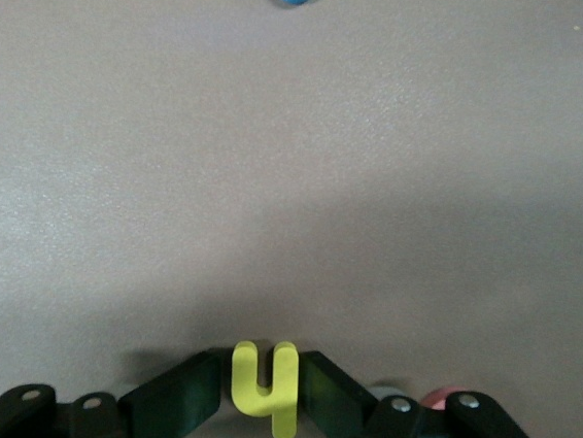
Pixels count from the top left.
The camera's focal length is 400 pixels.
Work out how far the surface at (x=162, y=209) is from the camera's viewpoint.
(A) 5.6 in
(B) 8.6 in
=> (A)
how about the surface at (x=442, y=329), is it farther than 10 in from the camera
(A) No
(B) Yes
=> (A)
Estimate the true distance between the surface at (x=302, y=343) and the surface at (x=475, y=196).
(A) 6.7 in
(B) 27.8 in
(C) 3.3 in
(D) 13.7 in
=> (C)
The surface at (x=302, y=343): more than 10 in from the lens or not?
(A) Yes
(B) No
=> (B)
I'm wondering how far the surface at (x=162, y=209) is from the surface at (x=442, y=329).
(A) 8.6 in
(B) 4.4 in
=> (B)
